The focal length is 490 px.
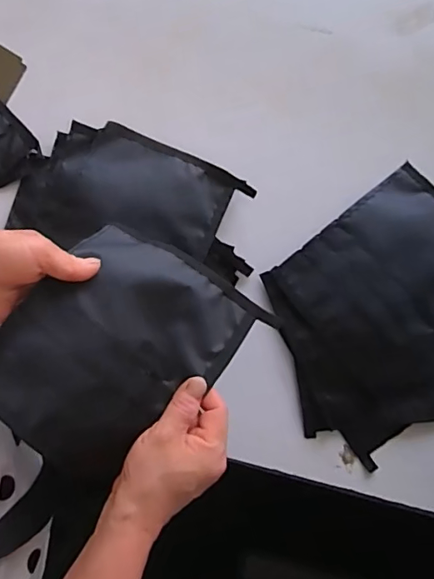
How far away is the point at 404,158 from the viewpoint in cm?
56.7

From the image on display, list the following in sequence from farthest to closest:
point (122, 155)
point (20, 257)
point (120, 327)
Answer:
point (122, 155) → point (120, 327) → point (20, 257)

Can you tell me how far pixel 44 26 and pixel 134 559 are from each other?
527 mm

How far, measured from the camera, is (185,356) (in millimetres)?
401

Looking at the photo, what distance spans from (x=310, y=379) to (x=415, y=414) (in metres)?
0.108

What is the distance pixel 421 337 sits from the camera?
0.533 metres

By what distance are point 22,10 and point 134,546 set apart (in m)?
0.542

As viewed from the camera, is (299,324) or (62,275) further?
(299,324)

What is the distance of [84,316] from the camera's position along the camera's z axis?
1.203ft

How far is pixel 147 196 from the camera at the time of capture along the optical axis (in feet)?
1.608

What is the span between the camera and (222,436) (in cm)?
38.5

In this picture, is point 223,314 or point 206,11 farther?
point 206,11

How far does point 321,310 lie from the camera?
0.530 meters

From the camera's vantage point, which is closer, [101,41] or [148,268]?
[148,268]

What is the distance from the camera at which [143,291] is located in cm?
39.1

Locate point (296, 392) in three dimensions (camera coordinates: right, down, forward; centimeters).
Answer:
(7.5, 9.9, 52.6)

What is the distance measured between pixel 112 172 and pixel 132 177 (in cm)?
2.1

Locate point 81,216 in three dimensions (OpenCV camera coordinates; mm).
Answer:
(-140, -77, 479)

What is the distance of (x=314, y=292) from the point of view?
53.1cm

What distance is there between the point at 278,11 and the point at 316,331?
36.2cm

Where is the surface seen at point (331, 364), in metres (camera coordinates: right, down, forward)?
(0.109, 0.070, 0.525)

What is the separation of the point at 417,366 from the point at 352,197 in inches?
7.15

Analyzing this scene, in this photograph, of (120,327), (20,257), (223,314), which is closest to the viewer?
(20,257)
